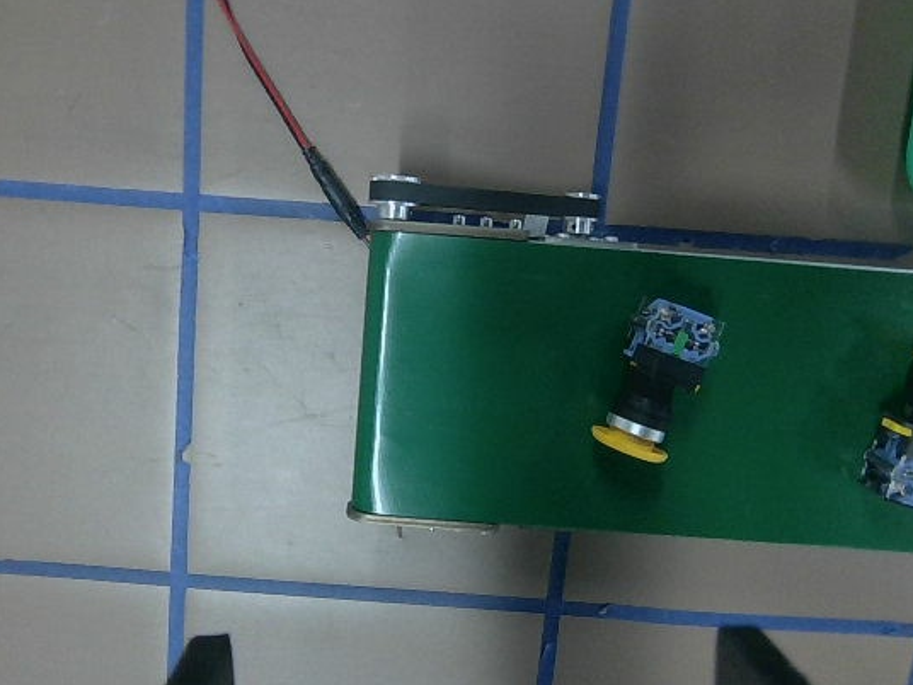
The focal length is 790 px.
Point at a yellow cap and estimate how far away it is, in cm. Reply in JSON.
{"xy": [608, 437], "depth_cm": 39.5}
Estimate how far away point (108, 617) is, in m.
0.51
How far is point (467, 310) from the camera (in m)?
0.40
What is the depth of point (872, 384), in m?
0.40
